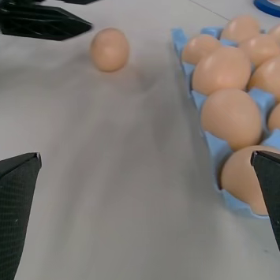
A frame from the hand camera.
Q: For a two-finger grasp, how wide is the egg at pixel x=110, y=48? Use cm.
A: approx. 4.0 cm
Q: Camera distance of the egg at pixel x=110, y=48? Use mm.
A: approx. 305 mm
